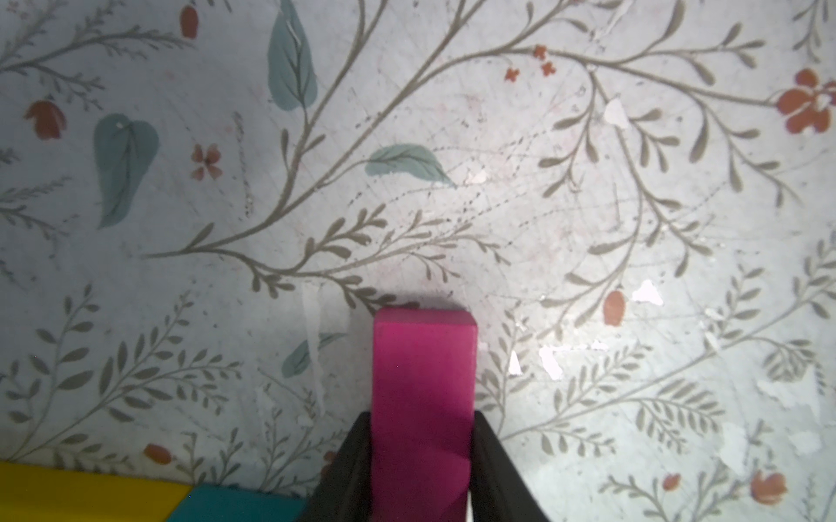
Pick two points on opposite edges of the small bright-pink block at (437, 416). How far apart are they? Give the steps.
Physical span ≈ 2.8 cm
Edge pixels: (371, 414), (473, 418)
Span in the image = √((473 − 371)² + (418 − 414)²) = 102 px
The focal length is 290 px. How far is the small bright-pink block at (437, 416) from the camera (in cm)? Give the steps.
Distance from the camera = focal length × physical span / span in the image = 290 × 2.8 / 102 = 8.0 cm
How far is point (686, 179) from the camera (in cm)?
8.9
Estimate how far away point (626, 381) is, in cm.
9.6
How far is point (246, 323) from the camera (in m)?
0.095
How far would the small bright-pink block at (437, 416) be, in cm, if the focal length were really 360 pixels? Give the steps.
Distance from the camera = focal length × physical span / span in the image = 360 × 2.8 / 102 = 9.9 cm
